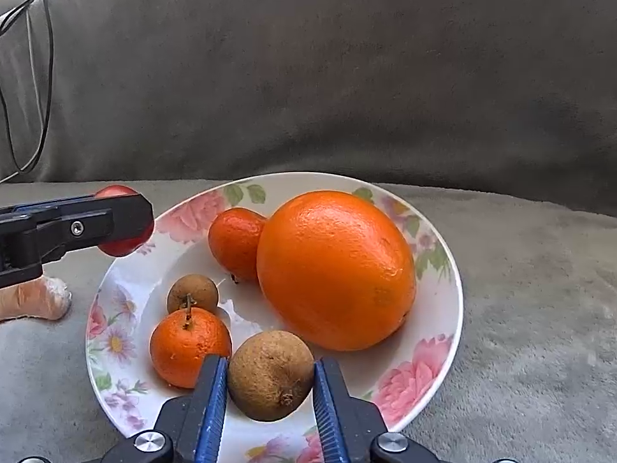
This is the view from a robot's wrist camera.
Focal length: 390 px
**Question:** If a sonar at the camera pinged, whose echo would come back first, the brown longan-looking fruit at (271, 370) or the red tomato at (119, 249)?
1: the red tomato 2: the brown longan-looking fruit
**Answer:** 2

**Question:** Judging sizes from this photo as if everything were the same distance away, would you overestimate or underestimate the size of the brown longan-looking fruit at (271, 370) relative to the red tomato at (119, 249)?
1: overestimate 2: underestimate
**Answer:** 1

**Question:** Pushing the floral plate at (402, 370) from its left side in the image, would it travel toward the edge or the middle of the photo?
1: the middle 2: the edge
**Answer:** 2

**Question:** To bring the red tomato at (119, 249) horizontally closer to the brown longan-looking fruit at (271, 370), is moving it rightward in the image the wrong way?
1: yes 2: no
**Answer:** 2

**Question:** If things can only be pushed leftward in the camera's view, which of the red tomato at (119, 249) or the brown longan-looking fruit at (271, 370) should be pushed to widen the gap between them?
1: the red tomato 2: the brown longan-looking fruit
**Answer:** 1

